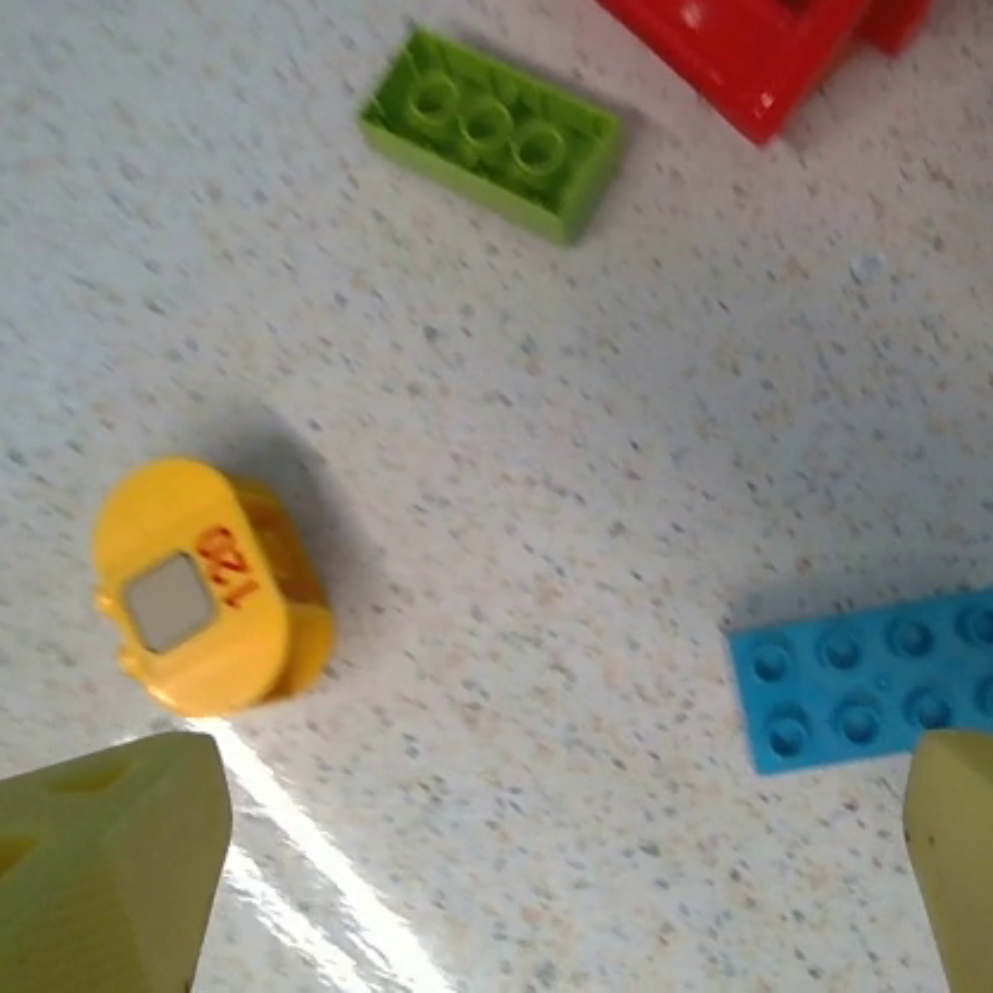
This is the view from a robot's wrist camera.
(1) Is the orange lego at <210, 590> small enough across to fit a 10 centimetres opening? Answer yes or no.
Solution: yes
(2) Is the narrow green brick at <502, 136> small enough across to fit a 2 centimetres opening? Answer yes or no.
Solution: no
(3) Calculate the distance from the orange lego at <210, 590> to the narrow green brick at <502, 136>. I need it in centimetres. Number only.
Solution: 13.3
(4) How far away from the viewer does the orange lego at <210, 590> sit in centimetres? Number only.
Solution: 21.3
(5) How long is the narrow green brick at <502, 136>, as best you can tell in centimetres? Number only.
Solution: 6.5
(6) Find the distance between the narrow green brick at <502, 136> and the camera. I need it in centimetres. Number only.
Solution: 24.0
